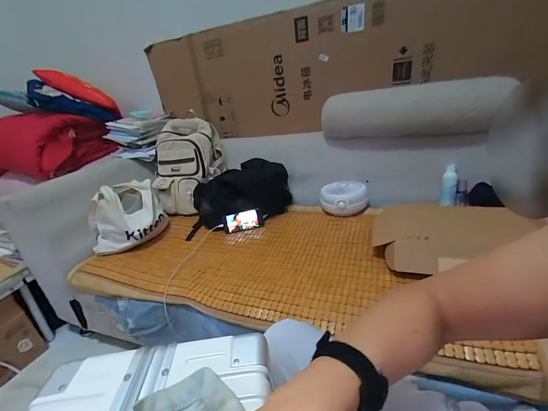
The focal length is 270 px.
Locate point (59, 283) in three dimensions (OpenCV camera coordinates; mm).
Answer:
(-929, 337, 1175)

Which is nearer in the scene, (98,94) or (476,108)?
(476,108)

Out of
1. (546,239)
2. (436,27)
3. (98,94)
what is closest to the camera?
(546,239)

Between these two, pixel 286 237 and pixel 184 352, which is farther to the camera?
pixel 286 237

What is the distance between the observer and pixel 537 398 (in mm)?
514

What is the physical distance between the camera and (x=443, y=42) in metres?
1.024

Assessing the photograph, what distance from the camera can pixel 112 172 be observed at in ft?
4.730

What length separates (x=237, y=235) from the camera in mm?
1115

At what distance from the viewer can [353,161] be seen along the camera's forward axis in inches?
50.20

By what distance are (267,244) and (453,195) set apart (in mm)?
769

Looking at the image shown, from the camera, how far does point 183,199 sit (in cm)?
129.4

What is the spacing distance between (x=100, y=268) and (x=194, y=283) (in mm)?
421

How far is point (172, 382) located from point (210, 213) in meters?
0.917

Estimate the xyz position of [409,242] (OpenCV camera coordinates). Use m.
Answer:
(0.389, 0.105, 0.774)

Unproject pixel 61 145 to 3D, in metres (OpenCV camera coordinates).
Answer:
(-1.082, -0.307, 1.381)

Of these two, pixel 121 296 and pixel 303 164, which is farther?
pixel 303 164

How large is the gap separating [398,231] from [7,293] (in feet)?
4.790

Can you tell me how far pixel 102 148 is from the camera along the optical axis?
151.1cm

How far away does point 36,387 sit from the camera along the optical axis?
1.084 meters

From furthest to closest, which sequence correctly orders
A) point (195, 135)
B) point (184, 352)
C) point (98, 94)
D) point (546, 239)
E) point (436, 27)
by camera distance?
1. point (98, 94)
2. point (195, 135)
3. point (436, 27)
4. point (184, 352)
5. point (546, 239)

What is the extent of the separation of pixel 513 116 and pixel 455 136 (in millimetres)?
190

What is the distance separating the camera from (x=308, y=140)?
1.227m

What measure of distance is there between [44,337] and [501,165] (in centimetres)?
201.1
